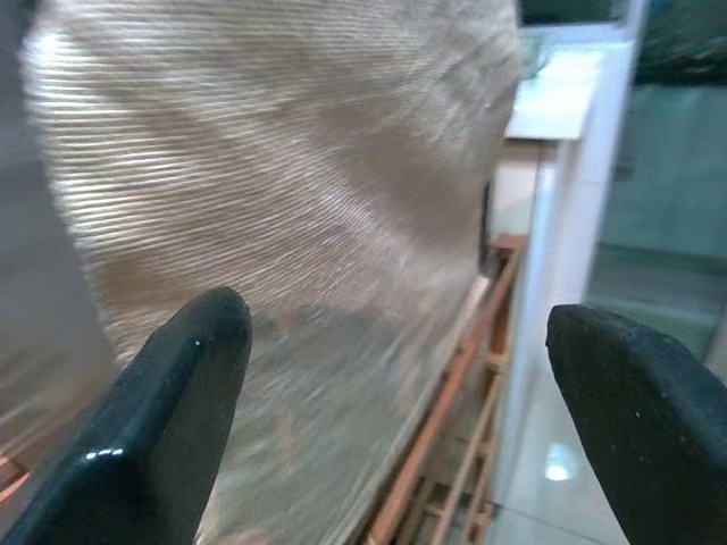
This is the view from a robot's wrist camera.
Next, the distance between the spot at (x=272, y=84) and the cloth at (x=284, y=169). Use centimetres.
About 2.4 cm
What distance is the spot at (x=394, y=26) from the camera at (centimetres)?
About 17.2 cm
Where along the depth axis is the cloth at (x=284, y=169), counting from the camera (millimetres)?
About 140 mm
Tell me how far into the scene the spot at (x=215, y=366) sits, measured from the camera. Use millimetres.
About 79 mm
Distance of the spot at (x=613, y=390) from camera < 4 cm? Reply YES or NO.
NO
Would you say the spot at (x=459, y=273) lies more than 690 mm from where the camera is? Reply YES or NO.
NO
